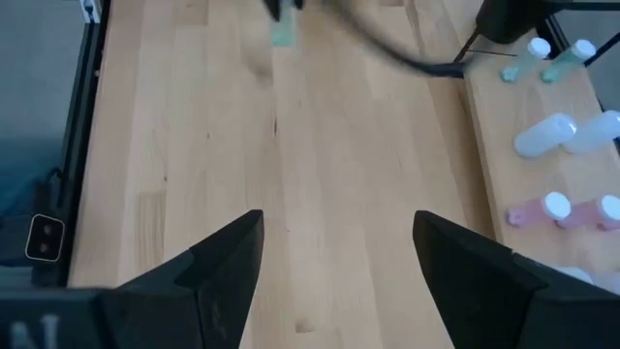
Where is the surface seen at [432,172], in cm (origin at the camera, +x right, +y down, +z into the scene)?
(16.7, -0.1, 43.3)

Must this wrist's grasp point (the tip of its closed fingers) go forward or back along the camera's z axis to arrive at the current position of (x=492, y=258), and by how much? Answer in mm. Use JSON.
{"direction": "back", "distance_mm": 38}

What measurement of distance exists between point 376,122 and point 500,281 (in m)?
0.400

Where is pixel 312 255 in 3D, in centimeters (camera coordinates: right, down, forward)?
(0.1, 9.7, 37.3)

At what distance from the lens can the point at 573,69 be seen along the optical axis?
0.470 m

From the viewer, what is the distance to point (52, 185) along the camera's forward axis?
0.358 m

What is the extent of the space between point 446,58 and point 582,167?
247 mm

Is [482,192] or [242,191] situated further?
[482,192]

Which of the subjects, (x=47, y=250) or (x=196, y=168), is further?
(x=196, y=168)

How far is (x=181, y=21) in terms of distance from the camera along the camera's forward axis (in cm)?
47.2

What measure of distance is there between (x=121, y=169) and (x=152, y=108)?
91mm

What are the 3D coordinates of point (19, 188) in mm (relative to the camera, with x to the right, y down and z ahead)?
(-321, 17, 343)

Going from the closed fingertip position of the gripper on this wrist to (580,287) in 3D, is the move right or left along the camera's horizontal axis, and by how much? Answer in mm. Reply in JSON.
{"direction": "right", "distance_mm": 41}

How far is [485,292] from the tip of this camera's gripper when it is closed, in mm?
49

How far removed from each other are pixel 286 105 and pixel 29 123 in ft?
1.059

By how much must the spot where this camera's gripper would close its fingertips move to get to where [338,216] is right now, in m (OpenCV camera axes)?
(0.024, 0.036, 0.285)

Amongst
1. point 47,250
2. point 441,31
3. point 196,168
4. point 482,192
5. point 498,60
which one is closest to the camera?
point 47,250

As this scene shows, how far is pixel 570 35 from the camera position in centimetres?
52.1

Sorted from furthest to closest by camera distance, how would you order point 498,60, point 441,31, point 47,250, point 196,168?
1. point 441,31
2. point 498,60
3. point 196,168
4. point 47,250

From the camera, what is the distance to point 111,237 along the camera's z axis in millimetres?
353

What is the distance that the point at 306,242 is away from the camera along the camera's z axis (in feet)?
1.238

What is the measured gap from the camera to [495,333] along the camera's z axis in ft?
0.221

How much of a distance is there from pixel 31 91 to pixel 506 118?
629 mm

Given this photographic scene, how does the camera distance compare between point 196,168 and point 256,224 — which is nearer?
point 256,224

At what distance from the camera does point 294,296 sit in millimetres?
354

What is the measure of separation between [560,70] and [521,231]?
9.60 inches

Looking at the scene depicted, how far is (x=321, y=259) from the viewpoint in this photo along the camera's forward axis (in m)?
0.373
